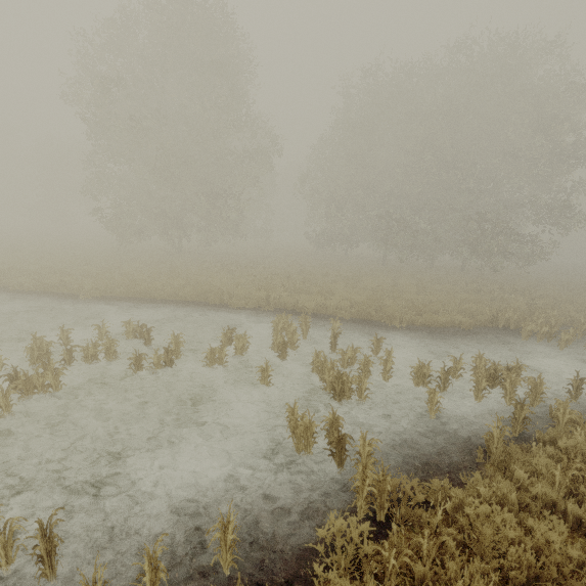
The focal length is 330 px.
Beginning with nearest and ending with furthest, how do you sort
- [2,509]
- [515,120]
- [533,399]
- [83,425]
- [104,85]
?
[2,509] < [83,425] < [533,399] < [104,85] < [515,120]

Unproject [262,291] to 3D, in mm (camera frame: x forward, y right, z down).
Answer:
(14625, -1383, -30)

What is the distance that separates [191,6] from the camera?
18716 millimetres

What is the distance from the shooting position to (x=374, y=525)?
4.25 meters

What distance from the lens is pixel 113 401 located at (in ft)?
23.1

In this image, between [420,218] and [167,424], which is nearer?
[167,424]

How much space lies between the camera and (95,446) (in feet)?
18.3

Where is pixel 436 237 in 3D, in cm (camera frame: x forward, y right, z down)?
(2562, 1108, -425)

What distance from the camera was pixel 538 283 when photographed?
24.9m

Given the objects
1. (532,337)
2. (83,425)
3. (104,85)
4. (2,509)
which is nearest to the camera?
(2,509)

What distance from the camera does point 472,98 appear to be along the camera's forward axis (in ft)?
75.7

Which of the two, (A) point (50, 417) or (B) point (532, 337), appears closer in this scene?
(A) point (50, 417)

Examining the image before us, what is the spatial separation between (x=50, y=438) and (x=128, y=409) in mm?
1365

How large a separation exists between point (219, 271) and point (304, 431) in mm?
15666

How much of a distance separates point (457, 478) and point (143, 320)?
10.7 m

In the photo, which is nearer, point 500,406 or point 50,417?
point 50,417

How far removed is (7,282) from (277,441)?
16.1 m

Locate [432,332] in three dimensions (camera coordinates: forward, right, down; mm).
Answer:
(12687, 5360, 1554)

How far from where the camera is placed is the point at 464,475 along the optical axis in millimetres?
4775

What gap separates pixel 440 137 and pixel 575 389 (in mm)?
21212

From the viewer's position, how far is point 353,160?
90.1 feet

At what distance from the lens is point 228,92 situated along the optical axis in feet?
69.8

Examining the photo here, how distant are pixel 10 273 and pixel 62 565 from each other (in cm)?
1646
